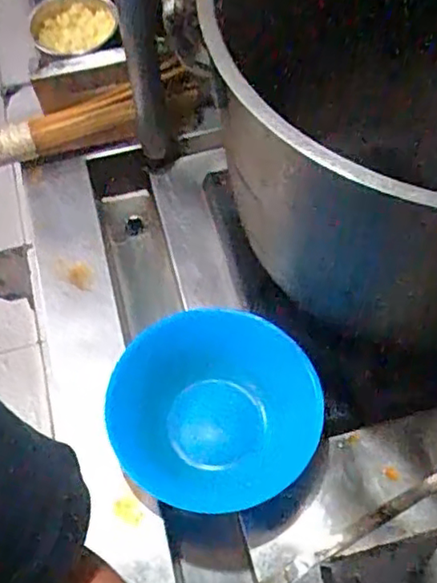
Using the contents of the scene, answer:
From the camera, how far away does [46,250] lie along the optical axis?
2.444 ft

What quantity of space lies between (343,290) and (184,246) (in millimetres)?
259

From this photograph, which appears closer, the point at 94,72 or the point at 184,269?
the point at 94,72

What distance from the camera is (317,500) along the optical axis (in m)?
0.650

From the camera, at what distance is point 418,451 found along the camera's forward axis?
673 mm

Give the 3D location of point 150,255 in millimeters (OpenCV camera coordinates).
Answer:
(-95, -50, 877)

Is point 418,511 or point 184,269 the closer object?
point 418,511

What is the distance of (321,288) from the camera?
67.4 centimetres

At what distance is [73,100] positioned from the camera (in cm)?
78.9

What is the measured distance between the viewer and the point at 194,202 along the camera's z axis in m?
0.819

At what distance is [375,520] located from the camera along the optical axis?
0.635 meters

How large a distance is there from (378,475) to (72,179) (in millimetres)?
514

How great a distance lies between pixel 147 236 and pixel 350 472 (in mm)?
411

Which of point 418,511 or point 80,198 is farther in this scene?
point 80,198

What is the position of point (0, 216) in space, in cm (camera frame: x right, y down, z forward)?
(-55.7, -19.0, 161.1)

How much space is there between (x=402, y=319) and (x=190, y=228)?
11.93 inches

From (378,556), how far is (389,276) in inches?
10.88

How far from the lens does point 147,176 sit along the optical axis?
82.6 centimetres

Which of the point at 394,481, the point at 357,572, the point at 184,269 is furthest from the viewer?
the point at 184,269

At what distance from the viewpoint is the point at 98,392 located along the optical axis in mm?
739

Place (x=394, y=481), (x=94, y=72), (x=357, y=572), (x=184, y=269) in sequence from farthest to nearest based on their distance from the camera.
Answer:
(x=184, y=269) → (x=94, y=72) → (x=394, y=481) → (x=357, y=572)

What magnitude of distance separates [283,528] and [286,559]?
1.19 inches

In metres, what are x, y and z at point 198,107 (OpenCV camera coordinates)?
(-0.026, -0.233, 0.806)
